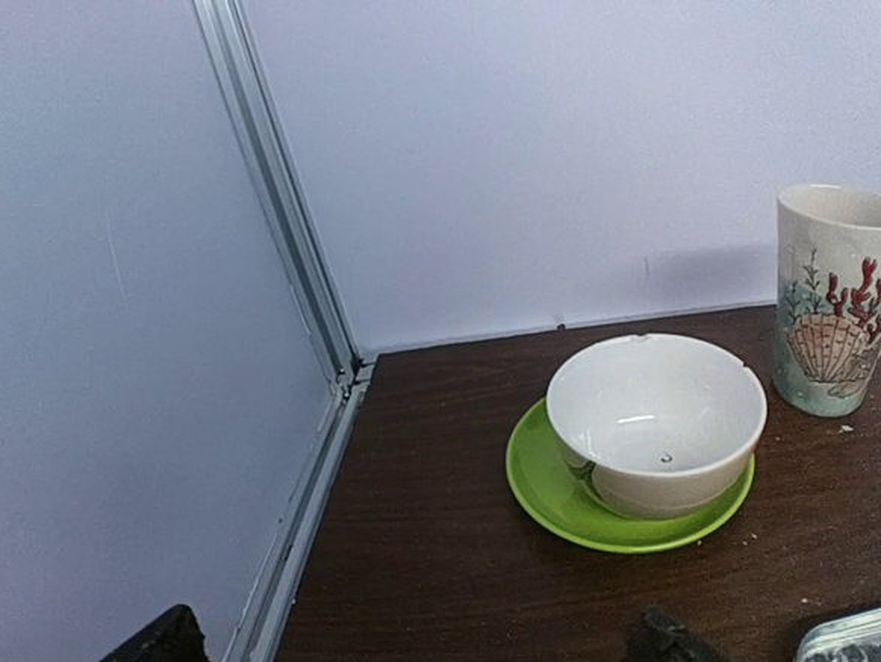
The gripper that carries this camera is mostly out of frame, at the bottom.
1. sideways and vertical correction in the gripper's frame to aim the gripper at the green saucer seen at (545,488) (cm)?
7.5 cm right and 8.7 cm down.
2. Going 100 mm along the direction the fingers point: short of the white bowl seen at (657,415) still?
Yes.
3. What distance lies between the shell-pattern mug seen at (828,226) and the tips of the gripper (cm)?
About 28.8 cm.
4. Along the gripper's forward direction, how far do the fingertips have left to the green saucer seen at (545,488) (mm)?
About 167 mm.
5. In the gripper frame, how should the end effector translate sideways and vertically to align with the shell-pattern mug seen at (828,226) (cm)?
22.6 cm right and 7.8 cm up.
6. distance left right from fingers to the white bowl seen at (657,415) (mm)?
148 mm right.
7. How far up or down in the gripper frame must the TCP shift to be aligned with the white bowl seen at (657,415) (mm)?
52 mm down.
